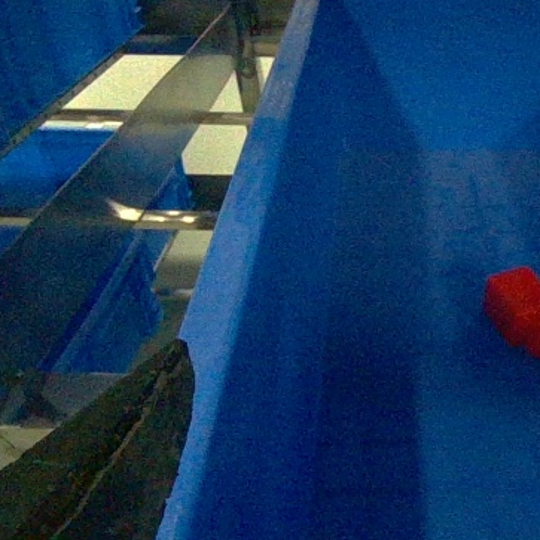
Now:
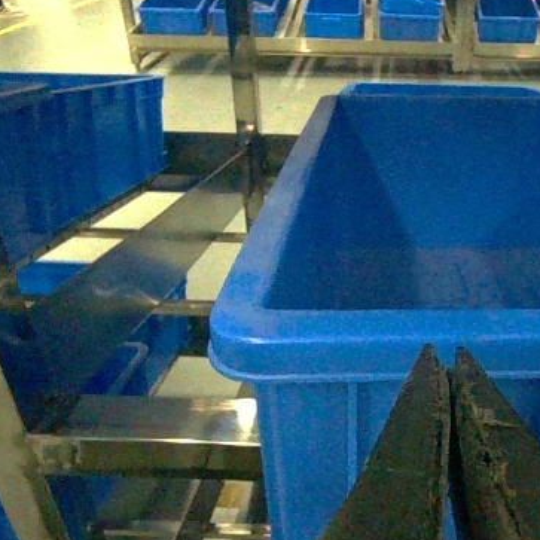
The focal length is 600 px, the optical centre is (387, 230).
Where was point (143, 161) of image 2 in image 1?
[112, 23]
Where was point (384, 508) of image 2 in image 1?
on the gripper
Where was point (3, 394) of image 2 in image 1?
out of view
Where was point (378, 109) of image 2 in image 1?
out of view
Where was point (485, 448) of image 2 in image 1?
on the gripper
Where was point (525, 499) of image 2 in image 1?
on the gripper
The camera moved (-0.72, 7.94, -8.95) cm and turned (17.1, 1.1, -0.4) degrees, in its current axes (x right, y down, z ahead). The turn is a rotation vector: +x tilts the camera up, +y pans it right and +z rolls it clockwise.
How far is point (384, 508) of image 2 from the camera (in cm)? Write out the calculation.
In image 1: it moves with the camera, so can't triangulate
Depth by eye ≈ 6.5 cm
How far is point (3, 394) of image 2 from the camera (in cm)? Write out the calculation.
In image 1: out of view, so can't triangulate
Depth by eye ≈ 37.1 cm
